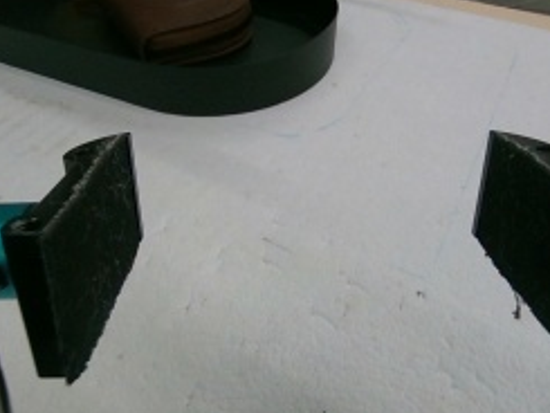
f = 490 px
If I'm looking through this camera, how far away is the tray located at (288,61)? Measure in mm. Format: JSON
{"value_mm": 257}
If I'm looking through this camera, how far away is the spot at pixel (156,16)? Measure in mm. Format: JSON
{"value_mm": 289}
If I'm looking through this camera, how far away is the pouch located at (176,12)? Measure in mm. Format: JSON
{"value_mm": 293}
